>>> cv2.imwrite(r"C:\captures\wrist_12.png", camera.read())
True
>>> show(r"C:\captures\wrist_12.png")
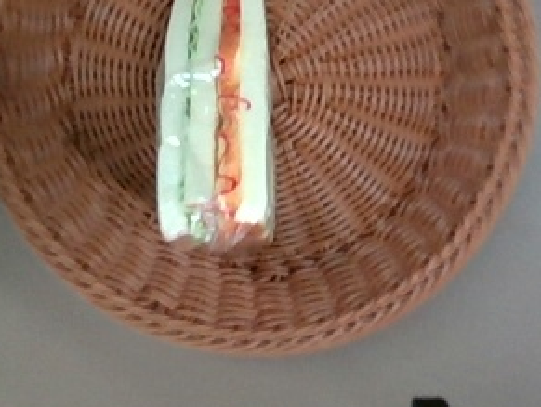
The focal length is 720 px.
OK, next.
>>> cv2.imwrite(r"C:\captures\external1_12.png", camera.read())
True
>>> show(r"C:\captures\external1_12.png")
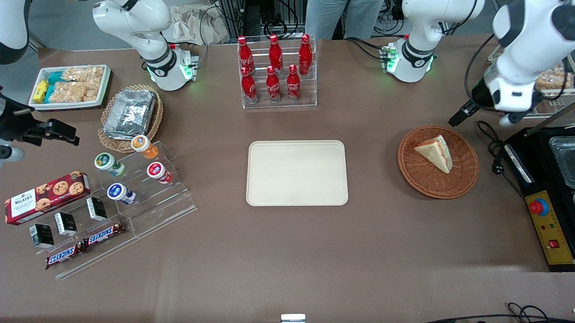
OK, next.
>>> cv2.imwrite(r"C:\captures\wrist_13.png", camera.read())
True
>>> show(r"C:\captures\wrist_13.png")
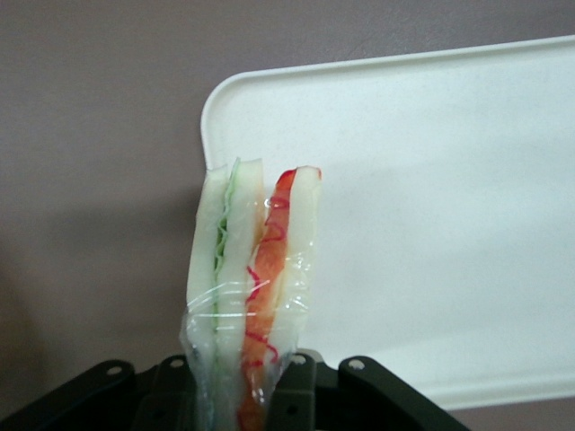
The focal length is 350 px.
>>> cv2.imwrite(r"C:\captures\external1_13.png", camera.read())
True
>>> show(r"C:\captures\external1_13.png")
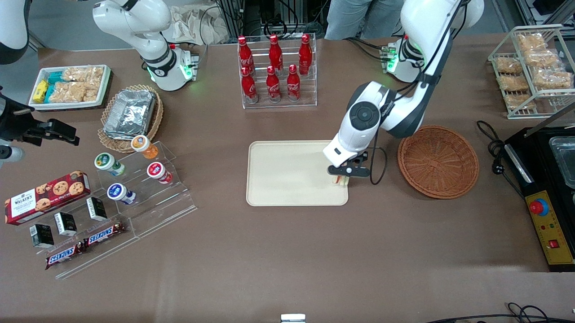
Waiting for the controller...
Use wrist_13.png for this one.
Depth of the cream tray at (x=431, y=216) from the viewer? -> ~0.253 m
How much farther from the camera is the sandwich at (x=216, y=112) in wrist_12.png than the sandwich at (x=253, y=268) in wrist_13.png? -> 0.214 m
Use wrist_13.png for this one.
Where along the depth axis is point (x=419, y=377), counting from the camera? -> ~0.282 m
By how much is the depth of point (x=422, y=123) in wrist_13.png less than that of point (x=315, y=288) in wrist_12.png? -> 0.180 m
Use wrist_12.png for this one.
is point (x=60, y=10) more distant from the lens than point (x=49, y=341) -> no
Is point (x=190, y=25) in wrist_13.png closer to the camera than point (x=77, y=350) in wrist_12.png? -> yes
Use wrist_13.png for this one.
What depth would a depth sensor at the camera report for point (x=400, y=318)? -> ~0.270 m
